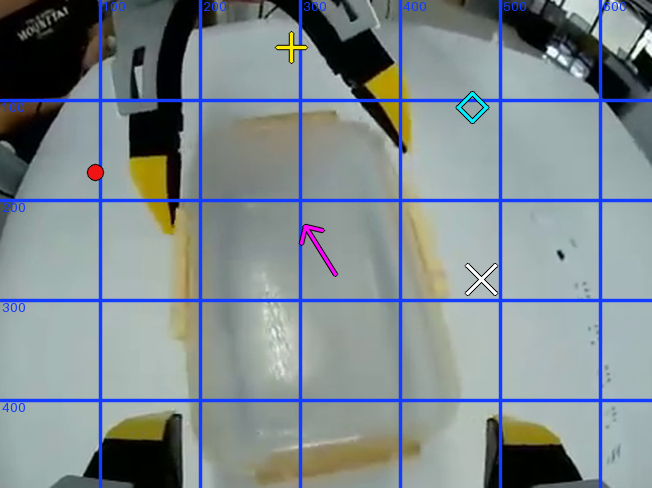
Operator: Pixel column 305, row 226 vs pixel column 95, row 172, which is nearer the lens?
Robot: Pixel column 305, row 226.
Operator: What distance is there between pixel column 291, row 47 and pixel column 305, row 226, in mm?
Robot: 312 millimetres.
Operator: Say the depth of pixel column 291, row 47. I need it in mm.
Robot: 362 millimetres.
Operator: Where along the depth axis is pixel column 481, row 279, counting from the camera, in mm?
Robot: 208 millimetres.
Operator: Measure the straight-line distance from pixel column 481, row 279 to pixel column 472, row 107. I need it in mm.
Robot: 235 millimetres.
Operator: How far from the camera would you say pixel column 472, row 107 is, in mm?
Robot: 322 millimetres.
